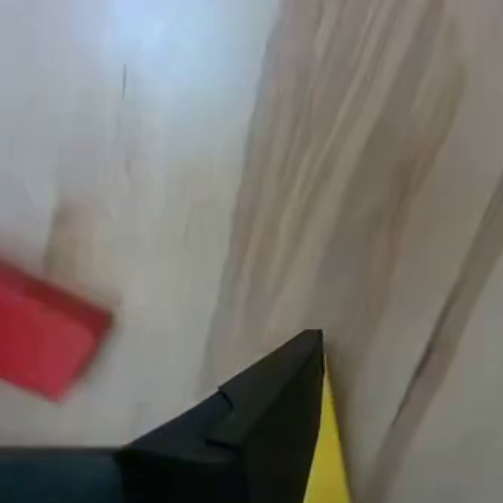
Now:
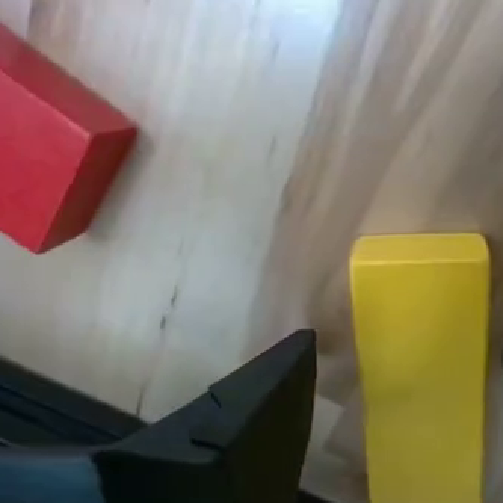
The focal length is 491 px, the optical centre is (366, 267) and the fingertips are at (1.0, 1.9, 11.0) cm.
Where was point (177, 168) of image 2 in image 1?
[138, 335]
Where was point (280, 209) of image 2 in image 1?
[206, 346]
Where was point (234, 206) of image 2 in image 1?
[177, 348]
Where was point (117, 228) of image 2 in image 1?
[101, 375]
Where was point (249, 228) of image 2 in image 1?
[186, 361]
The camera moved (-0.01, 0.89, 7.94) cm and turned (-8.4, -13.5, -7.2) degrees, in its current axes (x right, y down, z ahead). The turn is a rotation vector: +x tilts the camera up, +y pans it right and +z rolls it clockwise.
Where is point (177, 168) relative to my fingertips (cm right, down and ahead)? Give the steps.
In image 1: (138, 335)
Lens distortion: small
Corrected for the turn = (138, 335) rotated by (8.4, 13.5, 7.2) degrees = (266, 240)
Shift in x = 266 - 177 = 89 px
Pixels from centre = 266 - 366 = -100 px
Depth = (focal length · move right - pixels from centre · move ahead) / shift = (491 · (-0.01) - (-100) · 7.94) / 89 = (-4.91 - (-794)) / 89 = 789.09 / 89 = 8.9 cm
Right of the camera = (x - centre x) · depth / focal length = (177 - 366) · 8.9 / 491 = -3.4 cm
Down from the camera = (y - centre y) · depth / focal length = (168 - 267) · 8.9 / 491 = -1.8 cm
From the fingertips = (right, down, depth) - fingertips = (-3.4, -1.8, 8.9) - (1.0, 1.9, 11.0) = (-4.4, -3.7, -2.1) cm
Between the fingers? no
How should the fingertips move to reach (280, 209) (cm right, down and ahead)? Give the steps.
In image 1: (206, 346)
Lens distortion: small
Corrected for the turn = (206, 346) rotated by (8.4, 13.5, 7.2) degrees = (324, 259)
Shift in y = 259 - 209 = 50 px
Pixels from centre = 259 - 267 = -8 px
Depth = (focal length · move down - pixels from centre · move ahead) / shift = (491 · 0.89 - (-8) · 7.94) / 50 = (436.99 - (-63.52)) / 50 = 500.51 / 50 = 10.0 cm
Right of the camera = (x - centre x) · depth / focal length = (280 - 366) · 10.0 / 491 = -1.8 cm
Down from the camera = (y - centre y) · depth / focal length = (209 - 267) · 10.0 / 491 = -1.2 cm
From the fingertips = (right, down, depth) - fingertips = (-1.8, -1.2, 10.0) - (1.0, 1.9, 11.0) = (-2.8, -3.1, -1.0) cm
Between the fingers? no
